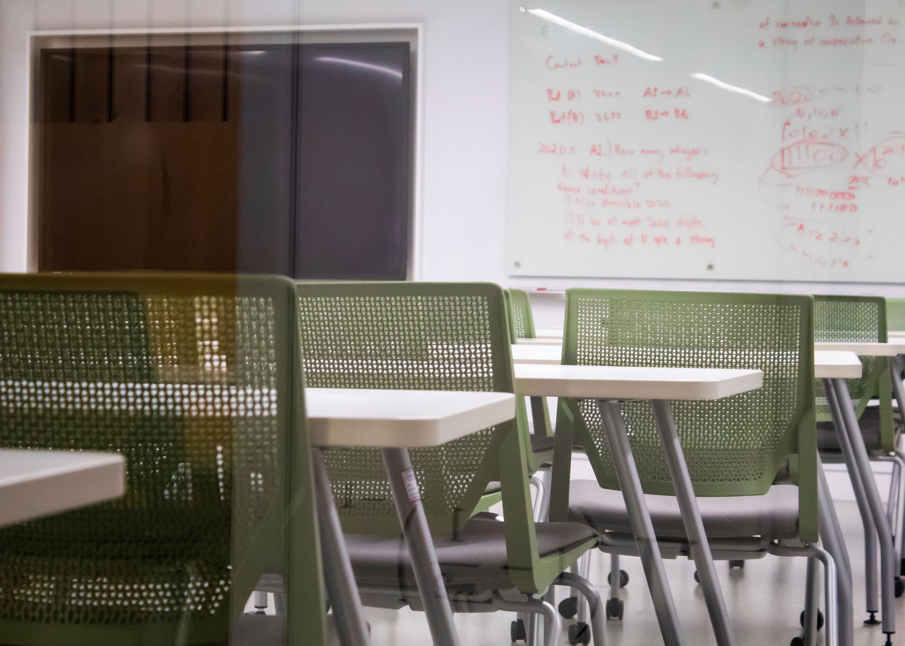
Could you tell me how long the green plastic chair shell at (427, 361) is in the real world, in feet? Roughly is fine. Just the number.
2
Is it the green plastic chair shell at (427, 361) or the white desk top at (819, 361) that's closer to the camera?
green plastic chair shell
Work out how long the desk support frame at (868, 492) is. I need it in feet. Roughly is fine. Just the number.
2
